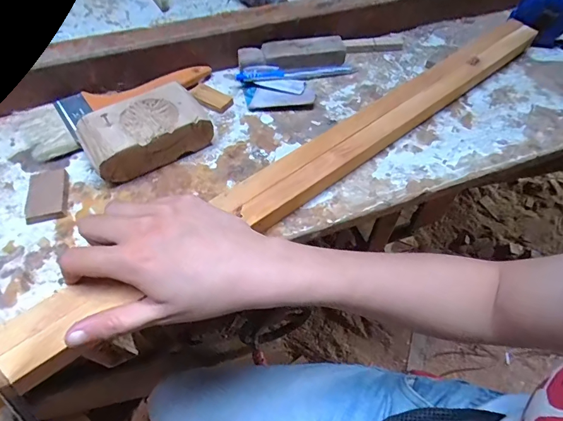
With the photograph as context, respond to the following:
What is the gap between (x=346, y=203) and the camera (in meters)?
0.33

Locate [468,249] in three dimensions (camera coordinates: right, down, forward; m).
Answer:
(0.594, 0.123, 1.215)

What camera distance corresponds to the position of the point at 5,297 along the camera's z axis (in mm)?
270

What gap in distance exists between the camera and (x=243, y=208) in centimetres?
29.0

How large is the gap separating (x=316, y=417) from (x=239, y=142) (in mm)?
319

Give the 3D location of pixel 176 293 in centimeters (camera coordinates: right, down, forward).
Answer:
(-6.3, 5.0, 22.9)

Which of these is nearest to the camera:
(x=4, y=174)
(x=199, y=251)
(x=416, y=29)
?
(x=199, y=251)

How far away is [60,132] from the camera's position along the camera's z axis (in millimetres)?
349

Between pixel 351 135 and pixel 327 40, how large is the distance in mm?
145

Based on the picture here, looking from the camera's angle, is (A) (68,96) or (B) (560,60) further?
(B) (560,60)

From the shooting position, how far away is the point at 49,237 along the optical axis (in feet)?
0.98

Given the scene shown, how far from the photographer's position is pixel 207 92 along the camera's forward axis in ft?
1.28

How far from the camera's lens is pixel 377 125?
0.35 metres

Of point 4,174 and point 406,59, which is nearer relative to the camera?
point 4,174

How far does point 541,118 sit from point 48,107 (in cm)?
49.5

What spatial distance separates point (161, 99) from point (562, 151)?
0.39m

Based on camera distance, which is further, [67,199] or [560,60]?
[560,60]

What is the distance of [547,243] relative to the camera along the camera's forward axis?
1.21 metres

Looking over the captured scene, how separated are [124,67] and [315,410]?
1.415 feet

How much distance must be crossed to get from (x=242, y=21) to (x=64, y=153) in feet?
0.73

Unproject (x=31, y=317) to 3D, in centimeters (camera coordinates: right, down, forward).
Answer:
(-15.6, 6.7, 23.9)

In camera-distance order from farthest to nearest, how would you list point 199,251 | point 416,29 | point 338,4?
point 416,29 → point 338,4 → point 199,251

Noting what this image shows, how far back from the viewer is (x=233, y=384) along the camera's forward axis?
0.48m
